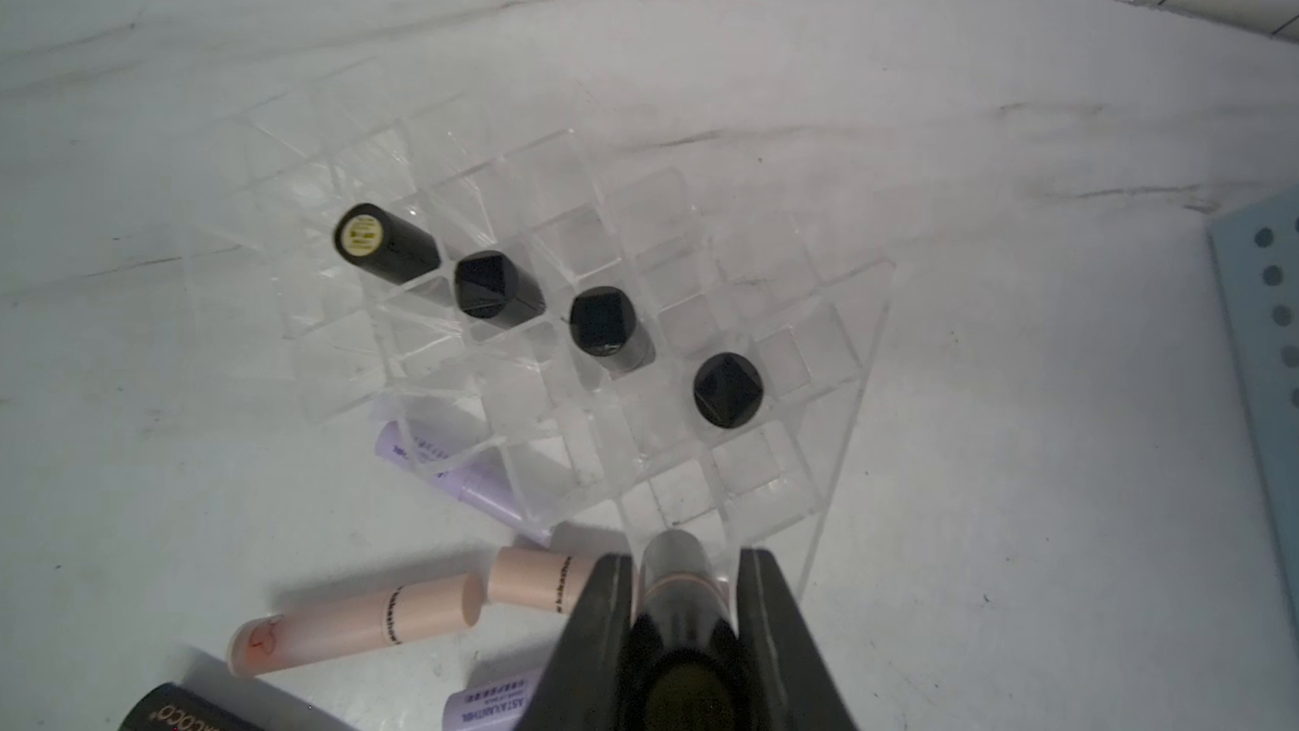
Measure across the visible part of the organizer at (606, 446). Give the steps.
Physical span ≈ 34.1 cm
Edge pixels: (176, 187), (848, 439)
Span in the image = √((848 − 176)² + (439 − 187)²) = 718 px
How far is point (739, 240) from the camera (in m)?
0.235
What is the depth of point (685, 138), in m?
0.247
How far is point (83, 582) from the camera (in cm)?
21.6
